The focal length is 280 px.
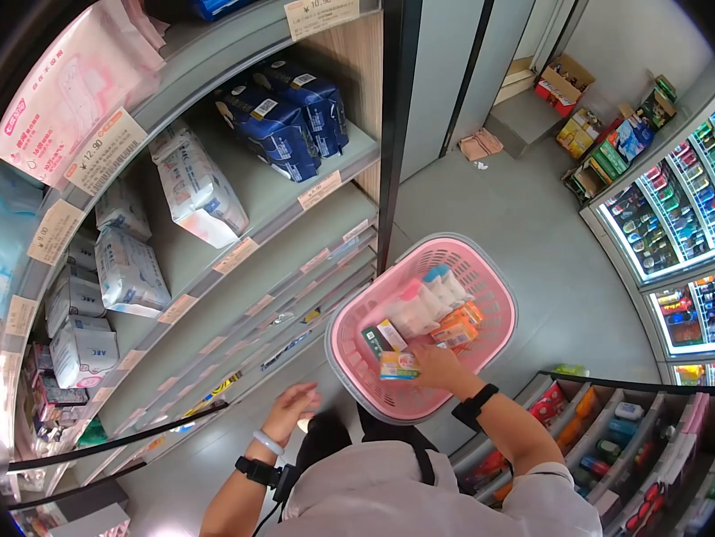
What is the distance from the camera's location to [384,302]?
77.4cm

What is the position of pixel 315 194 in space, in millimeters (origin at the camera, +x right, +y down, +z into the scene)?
(-48, -84, 303)

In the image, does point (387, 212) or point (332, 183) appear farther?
point (387, 212)

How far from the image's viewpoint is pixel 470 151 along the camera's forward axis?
1.43 metres

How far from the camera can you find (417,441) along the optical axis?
432 millimetres

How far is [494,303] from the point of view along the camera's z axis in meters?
0.59

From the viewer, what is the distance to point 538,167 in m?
1.36

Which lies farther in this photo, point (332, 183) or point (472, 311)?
point (472, 311)

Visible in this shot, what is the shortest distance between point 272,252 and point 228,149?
0.18 meters

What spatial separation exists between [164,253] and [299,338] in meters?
0.84

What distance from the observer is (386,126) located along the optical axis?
0.852ft

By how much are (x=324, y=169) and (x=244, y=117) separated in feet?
0.37

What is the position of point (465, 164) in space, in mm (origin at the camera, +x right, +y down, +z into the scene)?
(623, -605, 1426)

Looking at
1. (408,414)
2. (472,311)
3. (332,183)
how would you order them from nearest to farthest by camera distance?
(332,183)
(408,414)
(472,311)

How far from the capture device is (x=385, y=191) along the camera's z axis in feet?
1.29

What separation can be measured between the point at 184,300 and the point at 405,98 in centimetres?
32.2

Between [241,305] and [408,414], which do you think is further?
[408,414]

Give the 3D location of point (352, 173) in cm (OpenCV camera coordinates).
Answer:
(-0.7, -11.4, 31.6)

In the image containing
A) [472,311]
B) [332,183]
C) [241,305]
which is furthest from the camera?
[472,311]

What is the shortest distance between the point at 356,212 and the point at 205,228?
0.27 m

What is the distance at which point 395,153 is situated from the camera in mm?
298

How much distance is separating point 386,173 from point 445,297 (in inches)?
18.12

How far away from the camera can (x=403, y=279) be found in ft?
2.44
